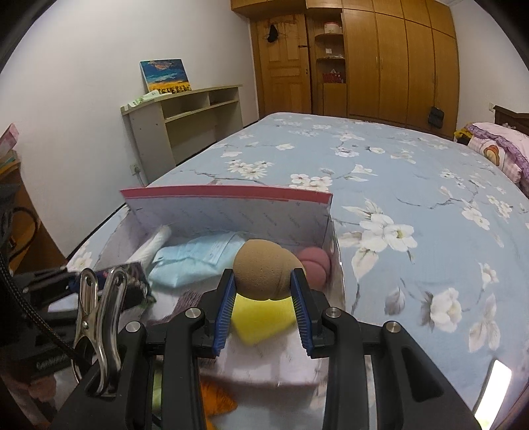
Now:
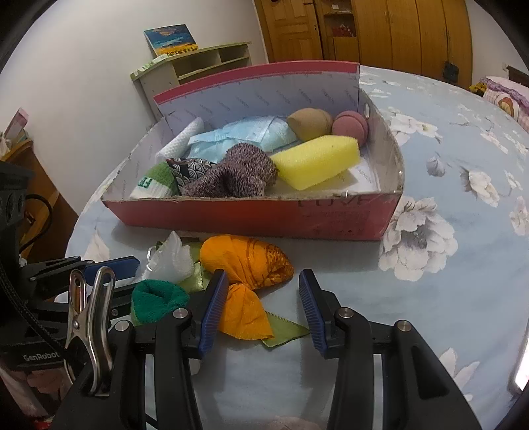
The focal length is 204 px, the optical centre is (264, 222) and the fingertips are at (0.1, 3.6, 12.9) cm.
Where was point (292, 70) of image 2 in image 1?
[256, 195]
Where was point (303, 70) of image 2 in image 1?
[268, 196]
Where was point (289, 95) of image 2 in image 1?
[253, 216]
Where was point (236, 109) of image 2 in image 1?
[201, 220]
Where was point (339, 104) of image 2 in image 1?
[305, 228]
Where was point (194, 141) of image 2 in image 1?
[159, 257]
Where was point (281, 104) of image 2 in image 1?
[244, 223]
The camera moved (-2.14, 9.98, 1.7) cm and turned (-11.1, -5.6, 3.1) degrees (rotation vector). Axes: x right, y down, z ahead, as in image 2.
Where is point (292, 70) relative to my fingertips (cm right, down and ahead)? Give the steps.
Same point in image 1: (256, 195)
Lens distortion: too large to triangulate
Depth by eye ≈ 17.6 cm
Right of the camera ≈ 3.0 cm
Down from the camera ≈ -16.5 cm
From the fingertips = (right, down, depth) - fingertips = (3.0, -16.5, 17.6) - (0.1, 3.6, 12.9) = (2.9, -20.1, 4.7) cm
If I closed now, would that point be between the fingertips? no
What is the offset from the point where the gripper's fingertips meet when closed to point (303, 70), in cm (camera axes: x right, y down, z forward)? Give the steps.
Same point in image 1: (268, 196)
Lens distortion: too large to triangulate
Depth by eye ≈ 17.2 cm
Right of the camera ≈ 4.1 cm
Down from the camera ≈ -16.3 cm
From the fingertips = (right, down, depth) - fingertips = (4.1, -16.3, 17.2) - (0.1, 3.6, 12.9) = (4.0, -19.9, 4.3) cm
If I closed now, would that point be between the fingertips? no
